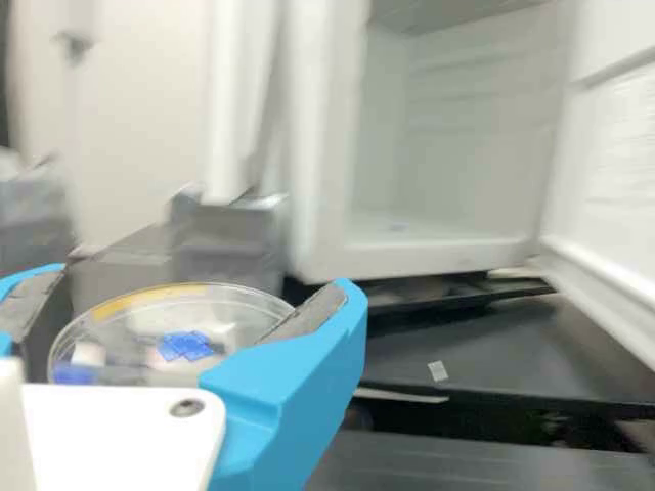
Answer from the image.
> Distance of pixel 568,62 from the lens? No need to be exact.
About 49 centimeters
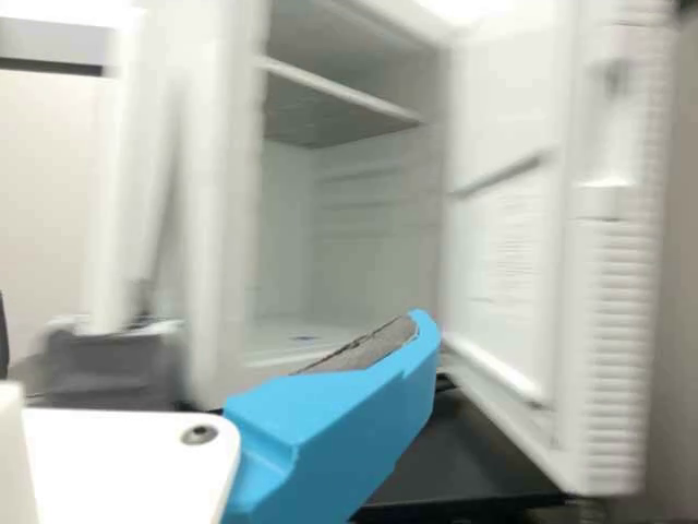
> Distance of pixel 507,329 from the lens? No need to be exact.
About 41 centimeters
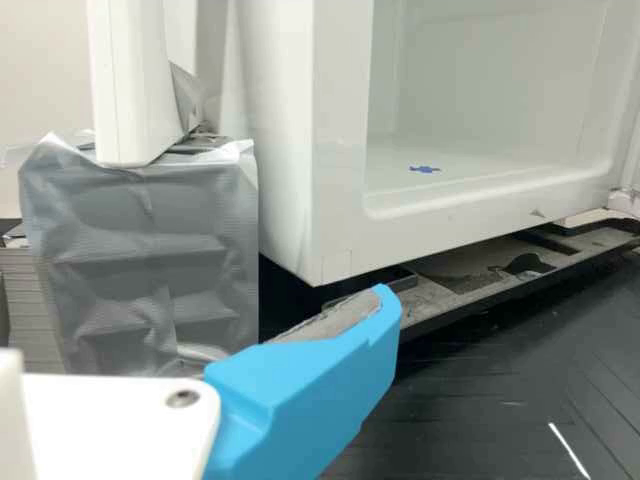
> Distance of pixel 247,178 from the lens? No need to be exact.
About 19 centimeters
